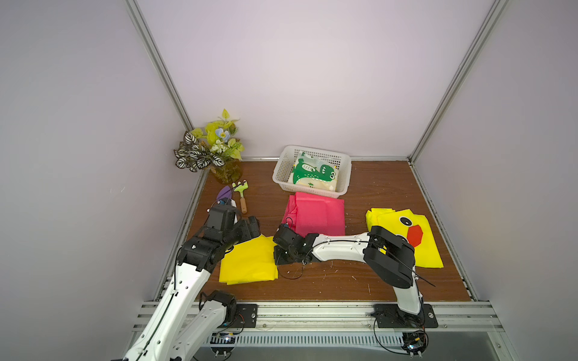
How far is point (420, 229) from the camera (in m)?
0.94
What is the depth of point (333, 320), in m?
0.74
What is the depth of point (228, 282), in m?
0.81
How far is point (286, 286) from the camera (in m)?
0.82
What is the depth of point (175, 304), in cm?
42.8
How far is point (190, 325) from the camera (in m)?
0.55
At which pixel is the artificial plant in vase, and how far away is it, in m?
(216, 146), 0.967 m
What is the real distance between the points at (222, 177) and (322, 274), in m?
0.67
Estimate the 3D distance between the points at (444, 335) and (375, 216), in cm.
45.5
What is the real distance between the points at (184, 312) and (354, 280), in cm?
59.9
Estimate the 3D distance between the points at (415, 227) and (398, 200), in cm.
16.5
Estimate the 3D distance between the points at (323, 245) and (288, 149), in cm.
65.2
